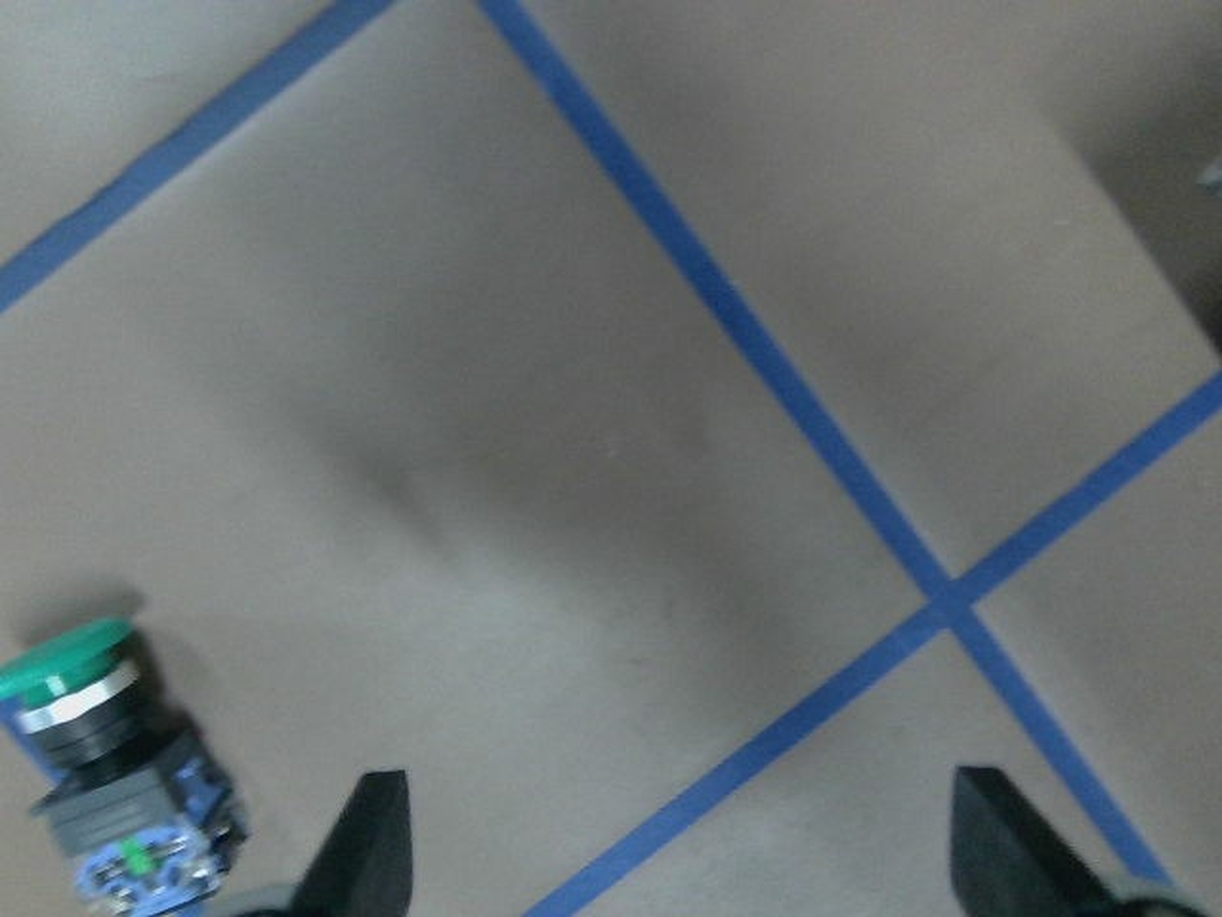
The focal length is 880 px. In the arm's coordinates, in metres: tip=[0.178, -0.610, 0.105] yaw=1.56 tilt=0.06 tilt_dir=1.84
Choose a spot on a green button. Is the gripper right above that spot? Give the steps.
Green button: at (65, 663)
Spot straight below the gripper: (638, 625)
Error right in the picture ~ -0.148 m
Error up in the picture ~ 0.002 m
Picture right, in the arm's axes = (cos(yaw), sin(yaw)) = (cos(1.56), sin(1.56)) = (0.011, 1.000)
Picture up, in the arm's axes = (-sin(yaw), cos(yaw)) = (-1.000, 0.011)
Move = error right * picture right + error up * picture up = -0.148 * (0.011, 1.000) + 0.002 * (-1.000, 0.011) = (-0.004, -0.148) m
Goal = tip + move = (0.178, -0.610) + (-0.004, -0.148) = (0.174, -0.758) m
Length of the move = sqrt((-0.004)**2 + (-0.148)**2) = 0.148 m
Lined up (within 0.02 m)? 0.148 >= 0.02, so no
